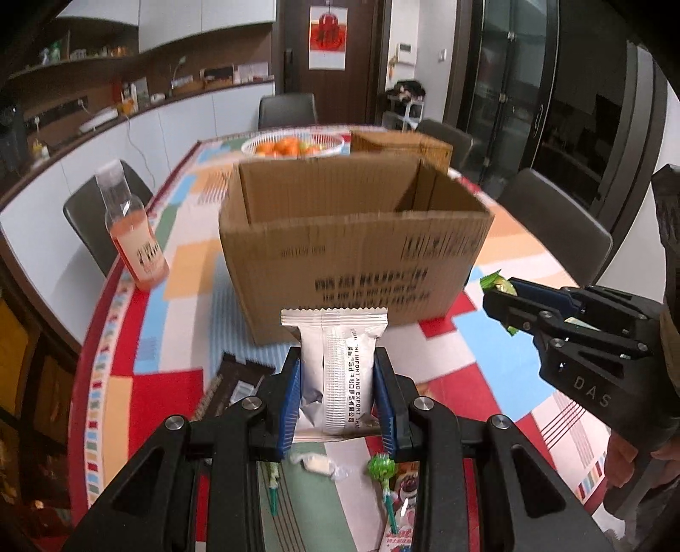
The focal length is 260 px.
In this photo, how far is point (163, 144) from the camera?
4.610ft

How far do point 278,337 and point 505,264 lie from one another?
392mm

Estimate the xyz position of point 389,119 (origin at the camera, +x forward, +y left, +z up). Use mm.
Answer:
(1967, -474, 1534)

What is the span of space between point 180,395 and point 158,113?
2.053m

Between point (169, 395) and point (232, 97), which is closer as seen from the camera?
point (169, 395)

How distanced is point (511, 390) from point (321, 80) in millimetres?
2557

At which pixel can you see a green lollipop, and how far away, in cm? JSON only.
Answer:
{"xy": [383, 467], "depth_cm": 17.3}

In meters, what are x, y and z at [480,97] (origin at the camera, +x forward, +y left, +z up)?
(1.266, -1.013, 1.351)

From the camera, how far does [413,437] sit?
0.219 ft

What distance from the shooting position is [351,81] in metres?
1.857

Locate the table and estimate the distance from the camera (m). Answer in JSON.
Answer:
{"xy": [488, 354], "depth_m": 0.271}

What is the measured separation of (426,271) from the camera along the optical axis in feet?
0.756

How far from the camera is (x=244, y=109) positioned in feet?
4.844

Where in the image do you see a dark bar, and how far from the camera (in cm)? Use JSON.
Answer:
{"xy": [225, 391], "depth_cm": 21.8}

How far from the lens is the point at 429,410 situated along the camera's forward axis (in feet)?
0.237

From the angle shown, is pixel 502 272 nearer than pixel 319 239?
No

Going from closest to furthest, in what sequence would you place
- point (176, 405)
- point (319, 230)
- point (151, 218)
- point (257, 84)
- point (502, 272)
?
point (319, 230) < point (176, 405) < point (502, 272) < point (151, 218) < point (257, 84)

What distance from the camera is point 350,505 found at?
165mm

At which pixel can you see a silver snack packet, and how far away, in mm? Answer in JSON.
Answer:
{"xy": [334, 361], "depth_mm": 107}

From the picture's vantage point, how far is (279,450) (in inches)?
2.49

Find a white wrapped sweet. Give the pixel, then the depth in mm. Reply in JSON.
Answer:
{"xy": [317, 465], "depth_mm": 183}

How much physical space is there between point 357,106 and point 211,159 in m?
1.989

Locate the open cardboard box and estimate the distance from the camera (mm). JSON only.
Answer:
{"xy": [357, 238], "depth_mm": 186}
